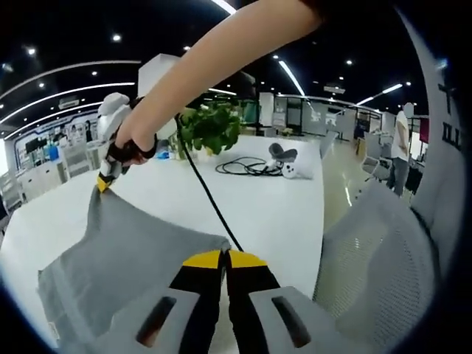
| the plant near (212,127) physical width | 28.1 centimetres |
